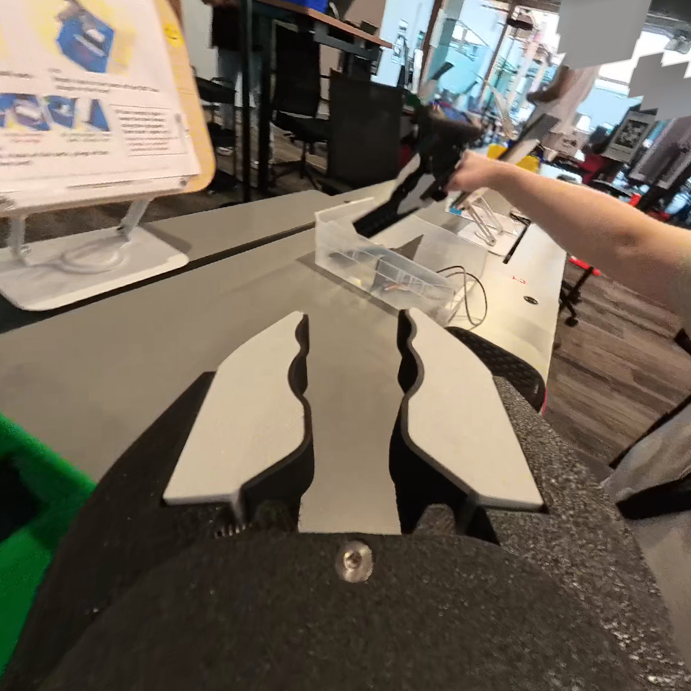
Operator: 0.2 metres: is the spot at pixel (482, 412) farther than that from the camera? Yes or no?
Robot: no
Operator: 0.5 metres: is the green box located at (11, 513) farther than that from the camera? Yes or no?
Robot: no
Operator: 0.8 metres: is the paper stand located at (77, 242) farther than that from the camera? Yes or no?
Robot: no
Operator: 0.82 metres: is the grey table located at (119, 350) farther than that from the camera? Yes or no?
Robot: no
